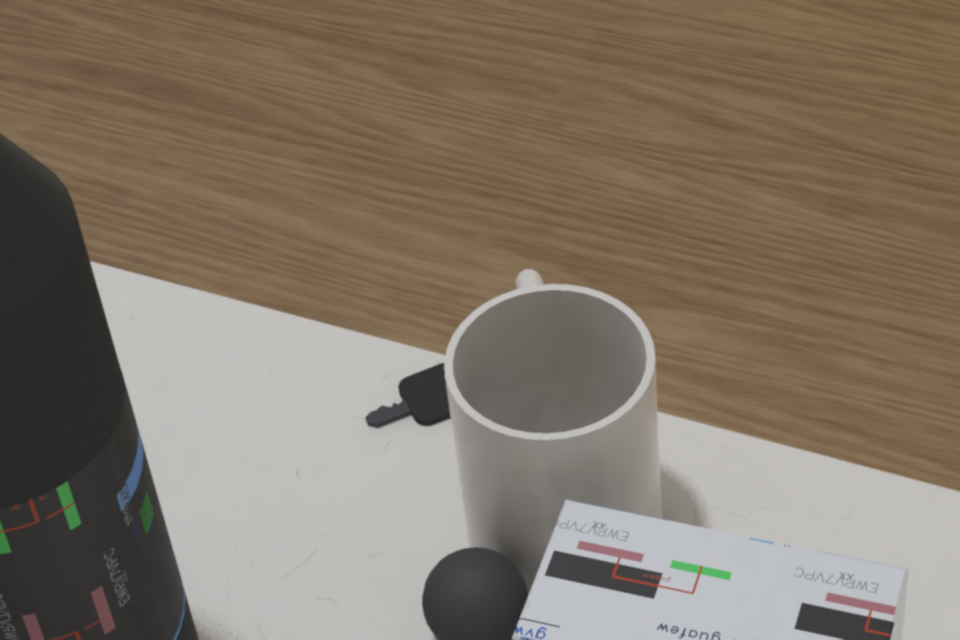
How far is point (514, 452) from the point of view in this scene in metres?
0.826

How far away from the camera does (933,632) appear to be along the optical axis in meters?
0.863

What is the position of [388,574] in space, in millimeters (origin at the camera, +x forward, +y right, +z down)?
(903, -36, 99)

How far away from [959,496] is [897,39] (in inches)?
61.81

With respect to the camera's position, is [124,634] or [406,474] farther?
[406,474]

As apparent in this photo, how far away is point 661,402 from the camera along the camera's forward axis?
209.6 cm

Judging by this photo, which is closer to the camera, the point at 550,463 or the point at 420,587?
the point at 550,463

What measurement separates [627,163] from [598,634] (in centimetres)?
156.6

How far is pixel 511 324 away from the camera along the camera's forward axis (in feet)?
2.876

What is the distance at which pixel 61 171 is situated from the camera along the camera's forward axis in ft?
7.807

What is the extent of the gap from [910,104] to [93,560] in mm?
1693

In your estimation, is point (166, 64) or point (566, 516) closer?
point (566, 516)

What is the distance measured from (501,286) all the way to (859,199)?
1.181ft

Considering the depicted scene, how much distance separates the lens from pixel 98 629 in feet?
2.612

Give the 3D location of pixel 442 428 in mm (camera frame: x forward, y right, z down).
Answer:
(952, -15, 44)

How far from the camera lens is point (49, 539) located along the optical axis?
75.6 cm

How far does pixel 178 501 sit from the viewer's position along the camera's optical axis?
937mm
